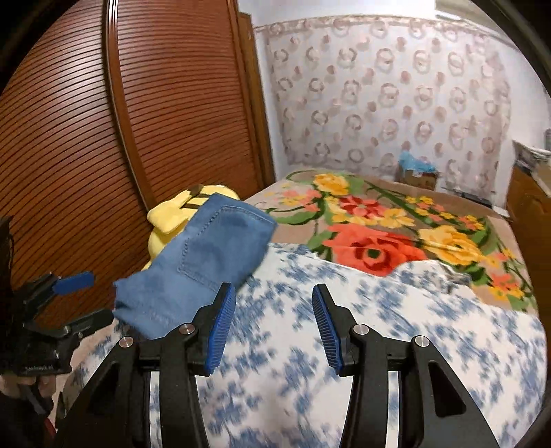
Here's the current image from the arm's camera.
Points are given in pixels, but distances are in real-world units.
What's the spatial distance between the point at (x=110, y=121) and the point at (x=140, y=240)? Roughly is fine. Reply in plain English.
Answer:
The estimated distance from the point at (x=140, y=240) to the point at (x=110, y=121) is 0.42 metres.
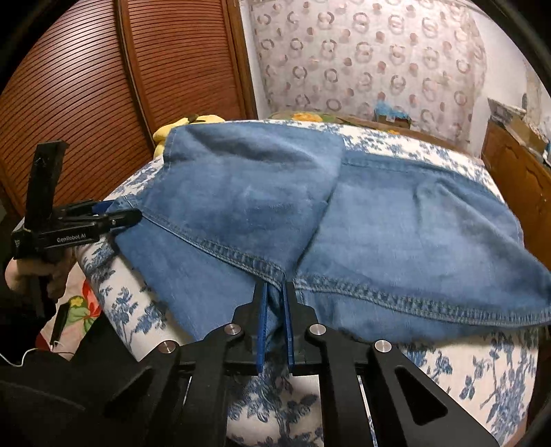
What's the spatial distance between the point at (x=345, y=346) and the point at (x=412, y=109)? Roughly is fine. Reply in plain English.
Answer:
The estimated distance from the point at (x=412, y=109) to the point at (x=345, y=346) is 2.16 metres.
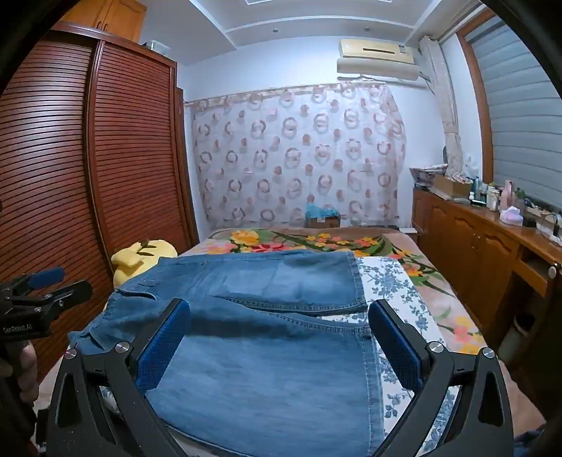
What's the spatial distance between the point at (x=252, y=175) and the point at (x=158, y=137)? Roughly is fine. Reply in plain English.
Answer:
The estimated distance from the point at (x=158, y=137) to the point at (x=252, y=175) is 1.10 metres.
